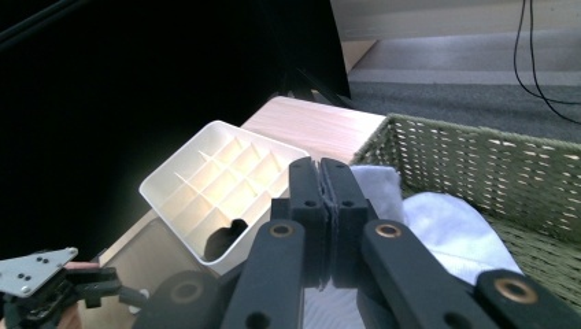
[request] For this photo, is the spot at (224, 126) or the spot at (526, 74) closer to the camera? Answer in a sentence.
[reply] The nearer one is the spot at (224, 126).
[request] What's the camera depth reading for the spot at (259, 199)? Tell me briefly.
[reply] Looks like 43.4 centimeters.
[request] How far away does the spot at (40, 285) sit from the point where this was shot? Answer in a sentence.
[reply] I'd estimate 30.8 centimeters.
